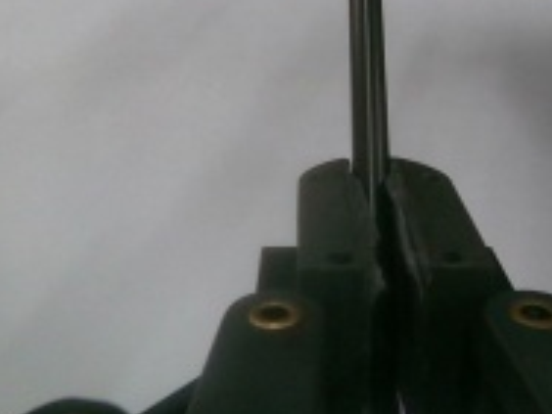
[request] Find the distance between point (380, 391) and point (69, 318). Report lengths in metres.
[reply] 0.157 metres
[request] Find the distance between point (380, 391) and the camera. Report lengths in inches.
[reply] 3.3 inches
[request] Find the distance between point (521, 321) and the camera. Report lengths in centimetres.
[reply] 6.6 centimetres
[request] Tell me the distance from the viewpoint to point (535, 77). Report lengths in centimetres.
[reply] 38.7 centimetres
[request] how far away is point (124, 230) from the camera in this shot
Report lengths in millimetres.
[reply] 248 millimetres
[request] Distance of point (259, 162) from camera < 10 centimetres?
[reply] Nope
